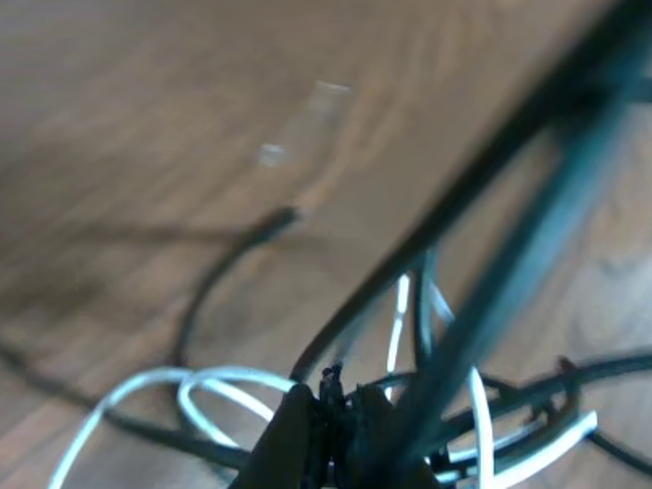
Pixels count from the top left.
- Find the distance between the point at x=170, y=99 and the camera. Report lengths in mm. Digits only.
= 288
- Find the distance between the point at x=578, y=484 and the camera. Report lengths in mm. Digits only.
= 324
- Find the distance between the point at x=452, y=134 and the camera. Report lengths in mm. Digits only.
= 368
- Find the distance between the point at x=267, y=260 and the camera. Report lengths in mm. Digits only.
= 284
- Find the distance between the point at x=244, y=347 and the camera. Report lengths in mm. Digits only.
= 265
